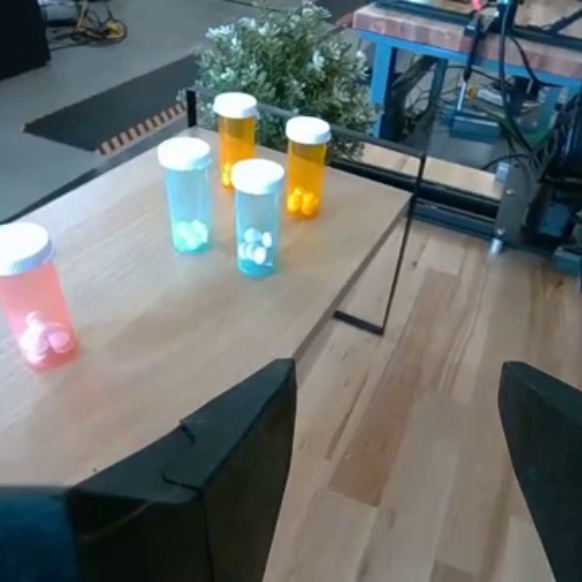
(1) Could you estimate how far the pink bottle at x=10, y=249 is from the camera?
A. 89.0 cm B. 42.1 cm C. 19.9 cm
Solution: C. 19.9 cm
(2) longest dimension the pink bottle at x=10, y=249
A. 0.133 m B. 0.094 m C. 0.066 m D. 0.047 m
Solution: C. 0.066 m
